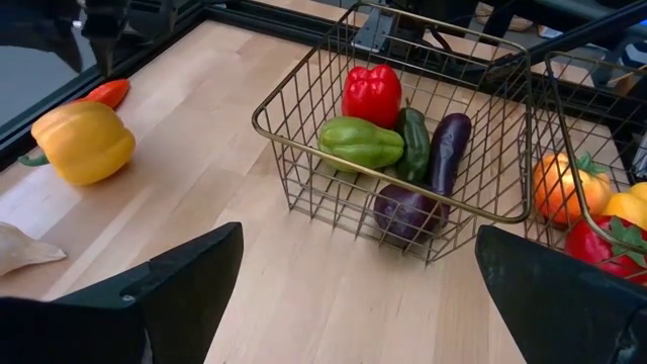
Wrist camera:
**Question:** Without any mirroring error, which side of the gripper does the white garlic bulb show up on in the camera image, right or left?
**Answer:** left

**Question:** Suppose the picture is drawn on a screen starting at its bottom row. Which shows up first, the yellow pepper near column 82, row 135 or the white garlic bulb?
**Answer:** the white garlic bulb

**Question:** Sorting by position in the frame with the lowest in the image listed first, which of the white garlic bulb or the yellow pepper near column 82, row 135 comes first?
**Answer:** the white garlic bulb

